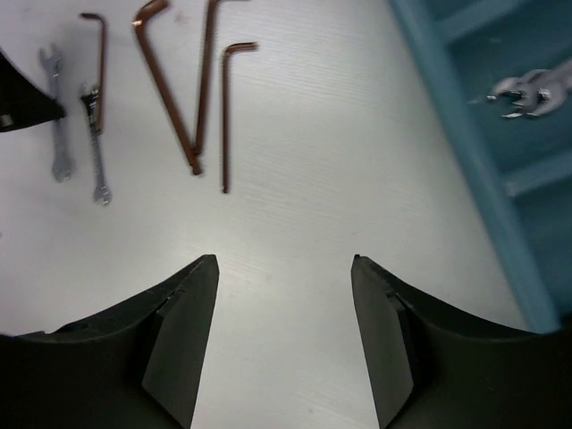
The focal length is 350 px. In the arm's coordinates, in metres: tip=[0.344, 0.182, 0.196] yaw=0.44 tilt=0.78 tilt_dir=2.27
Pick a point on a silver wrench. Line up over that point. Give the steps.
Silver wrench: at (102, 194)
Going straight down, the gripper lands at: (336, 213)
Offset right in the image ≈ -0.263 m
Offset up in the image ≈ 0.017 m
Image right, in the arm's axes = (cos(yaw), sin(yaw)) = (cos(0.44), sin(0.44)) = (0.905, 0.426)
Image up, in the arm's axes = (-sin(yaw), cos(yaw)) = (-0.426, 0.905)
Move = offset right × image right + offset up × image up = -0.263 × (0.905, 0.426) + 0.017 × (-0.426, 0.905) = (-0.245, -0.097) m
Goal = tip + move = (0.344, 0.182) + (-0.245, -0.097) = (0.099, 0.085) m
Length of the move = √((-0.245)² + (-0.097)²) = 0.264 m
Lined up to begin with (within 0.02 m)? 0.264 ≥ 0.02, so no
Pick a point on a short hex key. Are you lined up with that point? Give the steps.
Short hex key: at (147, 53)
Going straight down, the gripper lands at: (336, 213)
Offset right in the image ≈ -0.189 m
Offset up in the image ≈ 0.162 m
Image right, in the arm's axes = (cos(yaw), sin(yaw)) = (cos(0.44), sin(0.44)) = (0.905, 0.426)
Image up, in the arm's axes = (-sin(yaw), cos(yaw)) = (-0.426, 0.905)
Move = offset right × image right + offset up × image up = -0.189 × (0.905, 0.426) + 0.162 × (-0.426, 0.905) = (-0.240, 0.066) m
Goal = tip + move = (0.344, 0.182) + (-0.240, 0.066) = (0.104, 0.248) m
Length of the move = √((-0.240)² + 0.066²) = 0.249 m
Lined up (within 0.02 m)? 0.249 ≥ 0.02, so no
